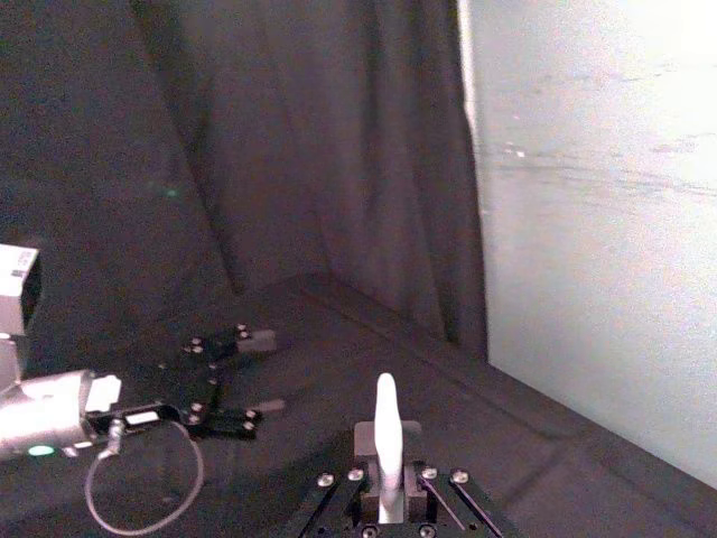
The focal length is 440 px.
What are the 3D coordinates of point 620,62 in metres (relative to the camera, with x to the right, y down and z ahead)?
(0.342, -0.271, 0.570)

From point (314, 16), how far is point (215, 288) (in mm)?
503

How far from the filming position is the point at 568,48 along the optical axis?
0.620 metres

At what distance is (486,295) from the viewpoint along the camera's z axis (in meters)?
0.916

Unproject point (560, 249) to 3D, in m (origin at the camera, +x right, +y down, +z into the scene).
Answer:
(0.341, -0.034, 0.740)

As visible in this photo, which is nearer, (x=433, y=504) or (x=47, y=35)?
(x=433, y=504)

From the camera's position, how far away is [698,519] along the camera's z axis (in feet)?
1.018

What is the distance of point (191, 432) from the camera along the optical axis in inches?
13.47

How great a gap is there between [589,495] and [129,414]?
367 millimetres

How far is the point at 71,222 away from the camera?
69.1cm

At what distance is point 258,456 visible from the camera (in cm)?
44.1

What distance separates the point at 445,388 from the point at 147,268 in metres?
0.552

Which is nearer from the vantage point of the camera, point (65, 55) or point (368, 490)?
point (368, 490)

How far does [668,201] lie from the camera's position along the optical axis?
1.890 feet

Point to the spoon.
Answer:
(385, 405)

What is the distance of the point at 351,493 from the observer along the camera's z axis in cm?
12.6

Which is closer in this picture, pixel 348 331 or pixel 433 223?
pixel 348 331

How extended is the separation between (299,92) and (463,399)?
57.2cm
